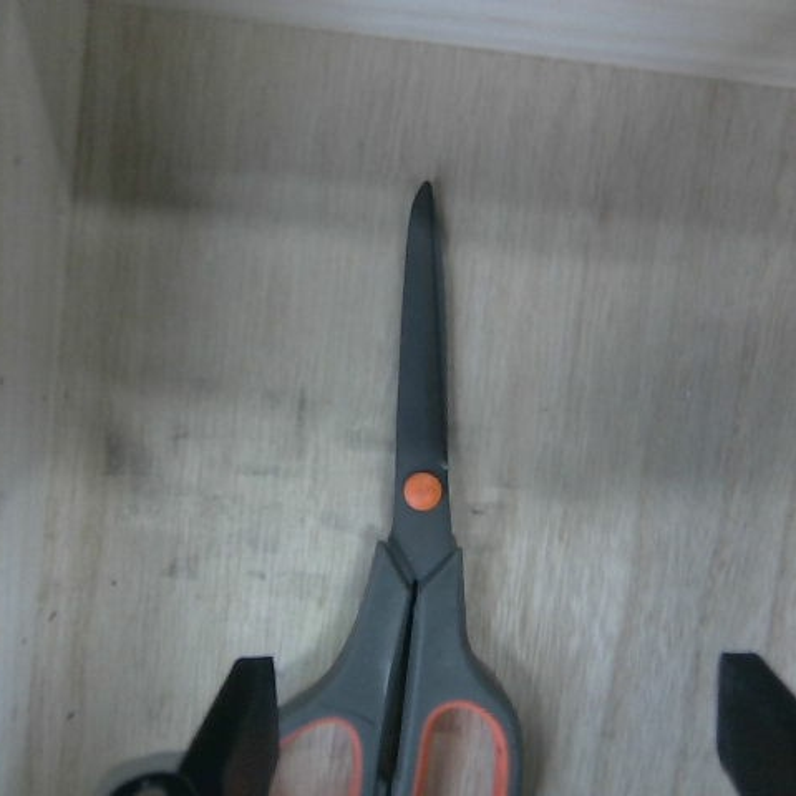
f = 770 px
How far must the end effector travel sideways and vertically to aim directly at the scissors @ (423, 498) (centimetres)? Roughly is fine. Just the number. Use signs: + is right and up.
-1, +3
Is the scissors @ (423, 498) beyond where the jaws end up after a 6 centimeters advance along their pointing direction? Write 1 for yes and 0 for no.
0
